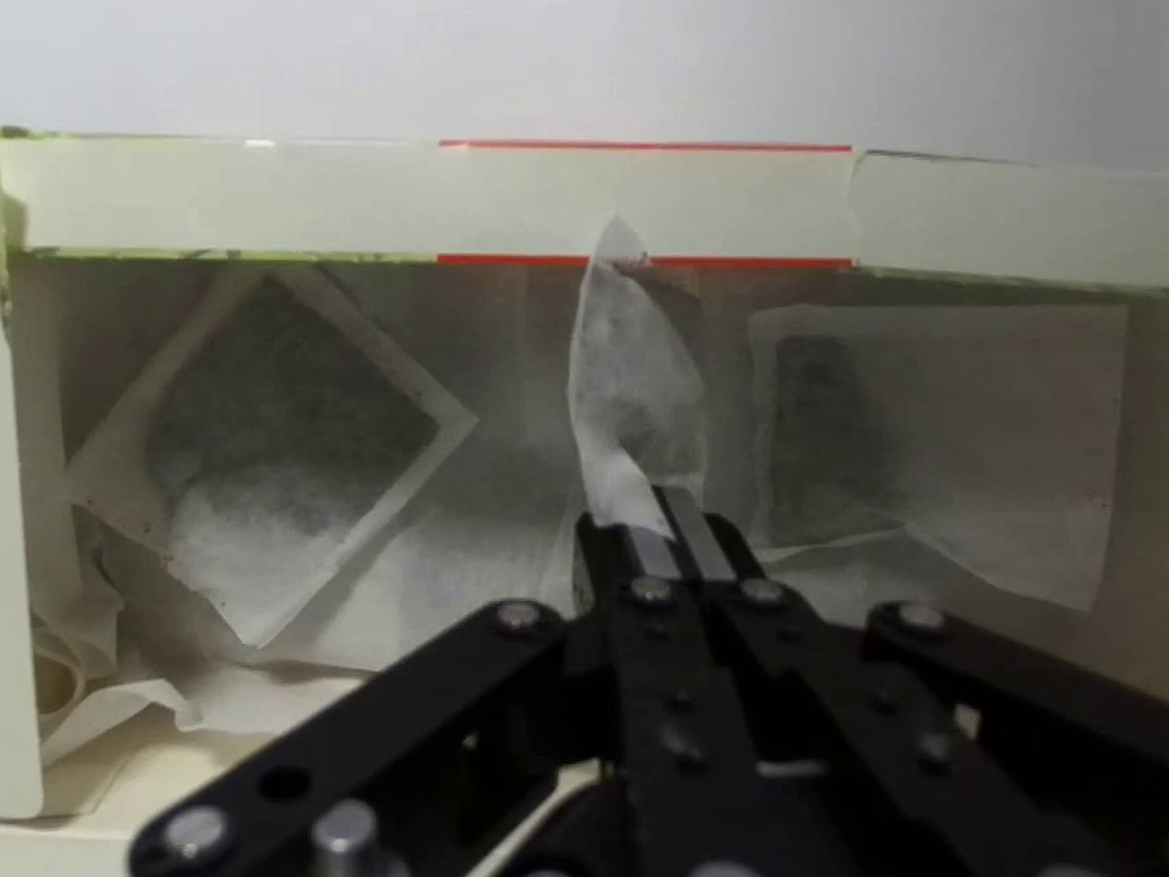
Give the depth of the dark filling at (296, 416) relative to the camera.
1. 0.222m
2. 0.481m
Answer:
1. 0.222m
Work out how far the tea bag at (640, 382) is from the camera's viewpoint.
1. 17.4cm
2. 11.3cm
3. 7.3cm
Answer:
1. 17.4cm
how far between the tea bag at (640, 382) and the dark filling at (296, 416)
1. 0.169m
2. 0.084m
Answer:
2. 0.084m
